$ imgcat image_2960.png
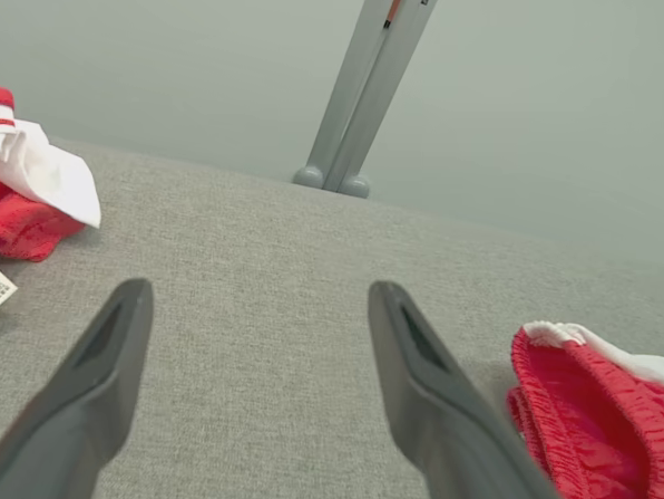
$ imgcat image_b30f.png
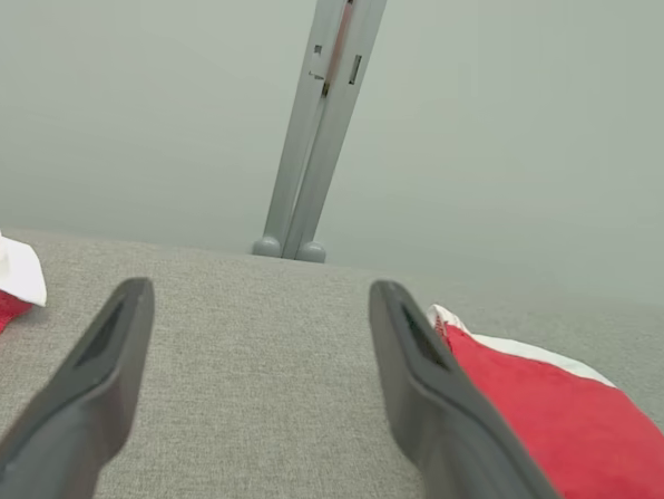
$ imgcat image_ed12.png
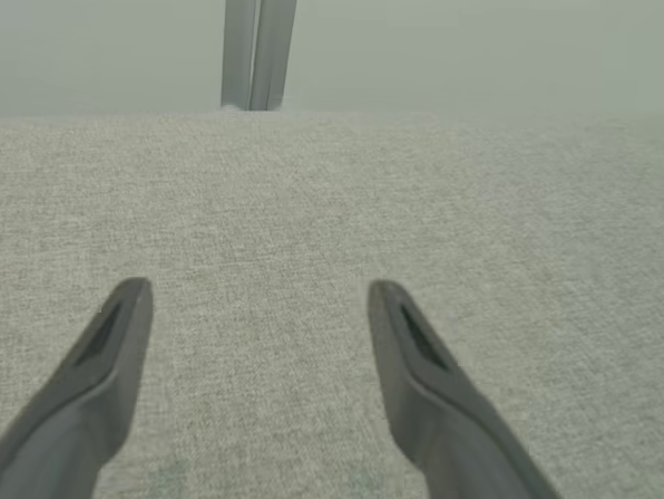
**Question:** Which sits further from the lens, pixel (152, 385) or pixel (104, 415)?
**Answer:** pixel (152, 385)

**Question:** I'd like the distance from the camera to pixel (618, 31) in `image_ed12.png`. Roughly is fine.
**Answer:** 30 in

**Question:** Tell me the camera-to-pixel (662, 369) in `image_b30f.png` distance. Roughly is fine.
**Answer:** 18 in

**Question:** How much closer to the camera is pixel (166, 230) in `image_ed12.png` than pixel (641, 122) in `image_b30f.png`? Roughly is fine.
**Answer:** 24 in

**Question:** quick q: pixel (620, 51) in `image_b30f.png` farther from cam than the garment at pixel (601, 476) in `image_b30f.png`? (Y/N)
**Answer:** Y

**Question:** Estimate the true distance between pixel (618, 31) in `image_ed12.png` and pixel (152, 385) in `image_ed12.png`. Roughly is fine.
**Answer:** 31 in

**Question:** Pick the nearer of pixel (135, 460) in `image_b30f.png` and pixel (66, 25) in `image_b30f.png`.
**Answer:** pixel (135, 460) in `image_b30f.png`

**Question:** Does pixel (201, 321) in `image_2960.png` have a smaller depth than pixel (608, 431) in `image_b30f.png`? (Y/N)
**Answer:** Y

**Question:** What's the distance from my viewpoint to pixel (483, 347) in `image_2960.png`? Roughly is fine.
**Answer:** 13 in

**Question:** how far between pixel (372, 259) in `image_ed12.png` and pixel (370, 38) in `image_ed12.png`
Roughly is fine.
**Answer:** 20 in

